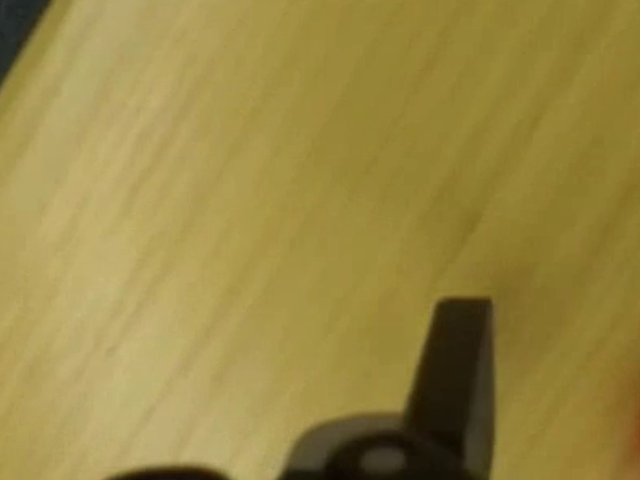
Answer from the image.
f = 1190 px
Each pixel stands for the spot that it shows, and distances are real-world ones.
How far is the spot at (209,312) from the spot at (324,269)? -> 18 millimeters
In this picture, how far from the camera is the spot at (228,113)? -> 175 millimeters
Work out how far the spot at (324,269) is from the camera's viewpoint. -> 177 millimeters
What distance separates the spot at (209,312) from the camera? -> 182 millimeters
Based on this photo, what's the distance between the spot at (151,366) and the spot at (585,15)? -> 82 millimeters
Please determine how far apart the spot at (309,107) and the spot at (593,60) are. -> 41 millimeters
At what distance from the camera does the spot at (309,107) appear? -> 173 millimeters
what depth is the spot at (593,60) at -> 163 millimeters
